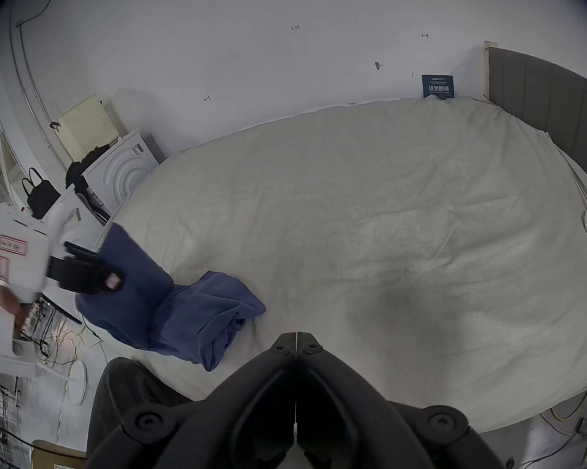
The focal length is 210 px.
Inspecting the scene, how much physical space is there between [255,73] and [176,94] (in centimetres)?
57.5

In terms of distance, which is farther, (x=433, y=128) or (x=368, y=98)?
(x=368, y=98)

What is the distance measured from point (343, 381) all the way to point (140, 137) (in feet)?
5.93

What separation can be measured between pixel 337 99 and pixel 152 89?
48.96 inches

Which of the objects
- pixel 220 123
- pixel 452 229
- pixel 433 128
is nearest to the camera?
pixel 452 229

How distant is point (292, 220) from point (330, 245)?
103 mm

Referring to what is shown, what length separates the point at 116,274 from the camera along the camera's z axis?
10.56 inches

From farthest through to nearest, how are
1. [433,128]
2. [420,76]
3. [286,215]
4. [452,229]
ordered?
[420,76], [433,128], [286,215], [452,229]

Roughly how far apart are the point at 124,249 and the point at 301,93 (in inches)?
43.27

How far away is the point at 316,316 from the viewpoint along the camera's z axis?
279mm

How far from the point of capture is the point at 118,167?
1065 mm

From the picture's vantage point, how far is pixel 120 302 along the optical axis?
0.26 metres

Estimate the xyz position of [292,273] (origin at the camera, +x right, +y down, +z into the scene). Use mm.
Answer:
(-1, 63, 336)

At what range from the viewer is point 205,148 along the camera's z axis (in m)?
1.06

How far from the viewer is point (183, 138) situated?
1.35m

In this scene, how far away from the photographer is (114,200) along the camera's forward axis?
1045 mm

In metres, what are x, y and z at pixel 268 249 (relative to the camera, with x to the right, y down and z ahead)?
(-0.045, 0.028, 0.387)

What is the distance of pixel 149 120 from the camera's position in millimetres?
1253

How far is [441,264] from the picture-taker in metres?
0.26

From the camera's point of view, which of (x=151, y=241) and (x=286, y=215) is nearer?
(x=286, y=215)

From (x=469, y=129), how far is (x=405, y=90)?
55.9cm

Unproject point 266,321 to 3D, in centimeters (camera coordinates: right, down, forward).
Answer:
(-4.0, 12.7, 29.5)

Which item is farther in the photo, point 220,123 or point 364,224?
point 220,123
